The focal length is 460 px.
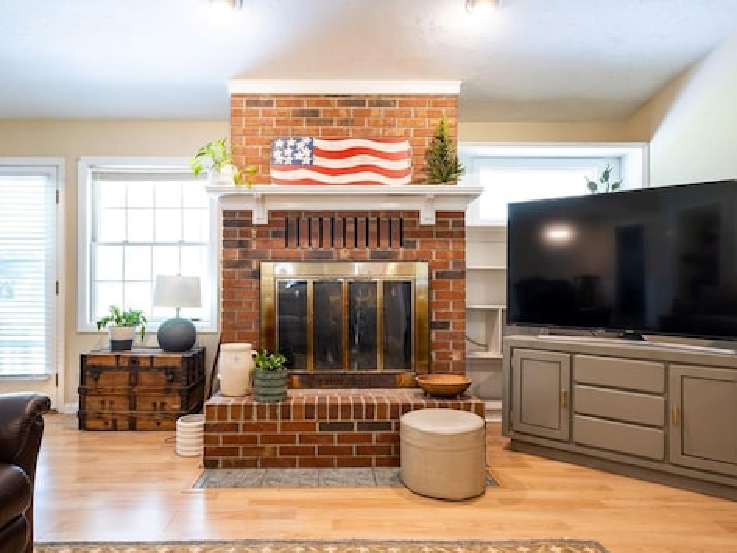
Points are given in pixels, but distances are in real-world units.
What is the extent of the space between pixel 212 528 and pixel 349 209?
1998 mm

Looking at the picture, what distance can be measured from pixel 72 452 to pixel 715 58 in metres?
4.77

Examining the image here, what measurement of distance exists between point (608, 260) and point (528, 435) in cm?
117

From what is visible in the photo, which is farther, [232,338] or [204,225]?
[204,225]

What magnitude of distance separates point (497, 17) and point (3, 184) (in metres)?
3.99

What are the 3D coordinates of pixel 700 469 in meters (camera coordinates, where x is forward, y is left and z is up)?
(2.37, -1.69, -0.99)

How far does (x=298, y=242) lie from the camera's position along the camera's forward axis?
10.5 ft

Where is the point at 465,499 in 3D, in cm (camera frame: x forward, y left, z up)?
(226, -48, -111)

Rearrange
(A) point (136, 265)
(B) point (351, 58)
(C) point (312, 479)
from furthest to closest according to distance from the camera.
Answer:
(A) point (136, 265) → (B) point (351, 58) → (C) point (312, 479)

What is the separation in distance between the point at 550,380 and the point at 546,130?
2.22 metres

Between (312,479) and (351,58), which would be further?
(351,58)

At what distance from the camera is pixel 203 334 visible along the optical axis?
12.6 ft

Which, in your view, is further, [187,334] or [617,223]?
[187,334]

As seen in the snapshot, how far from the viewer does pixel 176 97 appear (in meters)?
3.49

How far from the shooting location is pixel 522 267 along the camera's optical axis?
3.08 meters

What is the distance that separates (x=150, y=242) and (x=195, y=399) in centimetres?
140

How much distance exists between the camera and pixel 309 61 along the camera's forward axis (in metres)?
3.02

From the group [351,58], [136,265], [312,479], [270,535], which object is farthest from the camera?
[136,265]

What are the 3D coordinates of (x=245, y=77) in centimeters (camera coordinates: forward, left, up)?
(319, 85, 136)

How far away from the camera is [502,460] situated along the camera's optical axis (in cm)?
280

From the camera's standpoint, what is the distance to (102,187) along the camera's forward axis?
12.8ft

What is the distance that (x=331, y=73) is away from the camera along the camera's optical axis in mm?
3164

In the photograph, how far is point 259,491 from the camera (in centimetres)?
234
